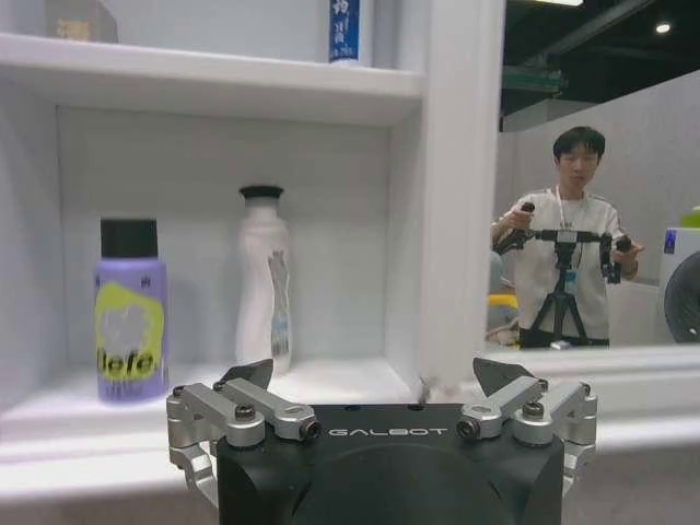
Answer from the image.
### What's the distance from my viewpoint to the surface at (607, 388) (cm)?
about 31.3 cm

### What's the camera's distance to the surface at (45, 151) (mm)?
about 307 mm

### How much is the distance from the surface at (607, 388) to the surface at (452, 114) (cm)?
about 22.9 cm

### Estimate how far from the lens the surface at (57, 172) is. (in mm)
about 325 mm

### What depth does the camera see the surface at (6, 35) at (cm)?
about 23.7 cm

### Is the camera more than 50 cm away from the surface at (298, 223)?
nope

